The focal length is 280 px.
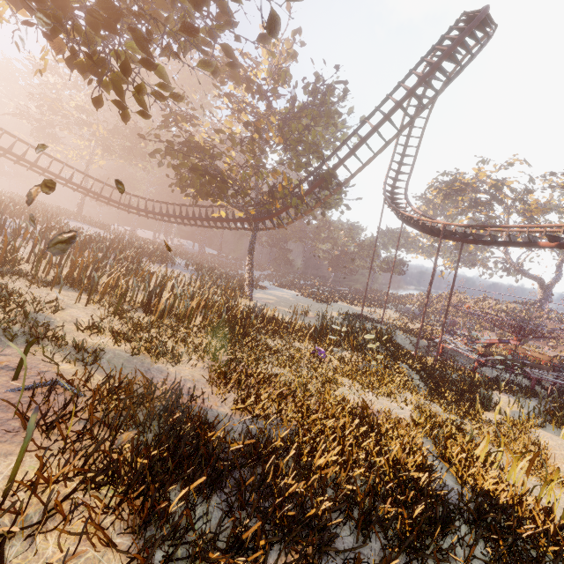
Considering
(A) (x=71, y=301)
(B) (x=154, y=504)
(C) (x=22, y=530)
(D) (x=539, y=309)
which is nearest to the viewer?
(C) (x=22, y=530)

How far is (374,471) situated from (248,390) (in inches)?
116

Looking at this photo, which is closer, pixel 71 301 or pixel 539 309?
pixel 71 301

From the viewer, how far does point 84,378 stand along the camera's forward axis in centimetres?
503

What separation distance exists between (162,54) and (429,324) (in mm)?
41954

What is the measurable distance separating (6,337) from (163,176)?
66894 mm

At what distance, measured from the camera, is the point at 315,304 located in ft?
109

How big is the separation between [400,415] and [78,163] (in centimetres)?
7937

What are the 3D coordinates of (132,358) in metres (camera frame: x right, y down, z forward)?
(-3.45, 1.76, 6.51)

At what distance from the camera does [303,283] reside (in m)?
58.7

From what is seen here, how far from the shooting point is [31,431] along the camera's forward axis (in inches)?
108

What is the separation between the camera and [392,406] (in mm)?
9430

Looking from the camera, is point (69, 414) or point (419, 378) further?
point (419, 378)

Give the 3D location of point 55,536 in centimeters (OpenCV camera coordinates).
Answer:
(-201, 225, 249)

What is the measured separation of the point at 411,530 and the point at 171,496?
3.26 metres

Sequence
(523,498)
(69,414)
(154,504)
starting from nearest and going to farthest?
(154,504) < (69,414) < (523,498)

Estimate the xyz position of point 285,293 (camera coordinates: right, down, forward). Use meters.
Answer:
(0.53, 1.60, 37.91)

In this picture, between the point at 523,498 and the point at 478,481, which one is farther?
the point at 478,481

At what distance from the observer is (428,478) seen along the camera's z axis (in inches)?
200

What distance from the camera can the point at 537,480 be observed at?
29.5 ft

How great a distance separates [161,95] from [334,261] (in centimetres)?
5911

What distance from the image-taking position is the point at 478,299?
54469 mm

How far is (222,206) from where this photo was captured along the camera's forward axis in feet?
87.2
